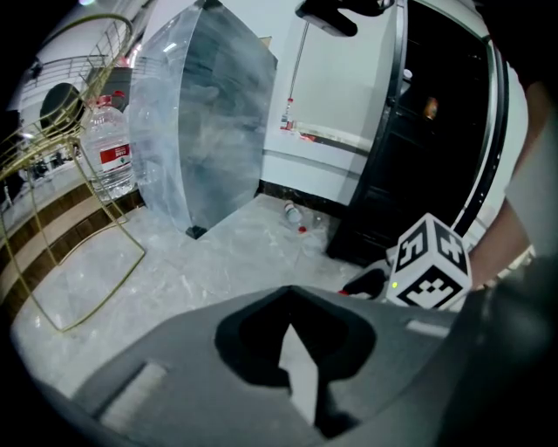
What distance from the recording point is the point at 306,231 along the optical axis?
0.589m

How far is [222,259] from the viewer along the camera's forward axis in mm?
408

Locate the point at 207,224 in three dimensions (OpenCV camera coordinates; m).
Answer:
(-0.308, 0.014, 0.489)

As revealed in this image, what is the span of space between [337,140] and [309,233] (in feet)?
2.215

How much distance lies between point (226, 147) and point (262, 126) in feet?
0.944

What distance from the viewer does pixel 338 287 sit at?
1.292ft

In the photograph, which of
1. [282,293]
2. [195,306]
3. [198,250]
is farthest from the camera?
[198,250]

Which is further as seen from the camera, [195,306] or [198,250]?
[198,250]

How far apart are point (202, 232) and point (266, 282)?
318 mm

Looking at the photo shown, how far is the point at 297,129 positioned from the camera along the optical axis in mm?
801

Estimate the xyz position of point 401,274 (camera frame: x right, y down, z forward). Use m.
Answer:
(0.118, 0.054, 0.101)

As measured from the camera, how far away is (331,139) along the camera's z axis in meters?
0.775

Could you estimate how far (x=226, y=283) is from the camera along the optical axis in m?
0.345

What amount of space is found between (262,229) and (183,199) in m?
0.333

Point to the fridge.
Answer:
[419, 147]

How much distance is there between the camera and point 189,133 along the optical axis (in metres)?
0.279

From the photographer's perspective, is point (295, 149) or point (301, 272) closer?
point (301, 272)

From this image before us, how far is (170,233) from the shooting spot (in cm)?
44.0
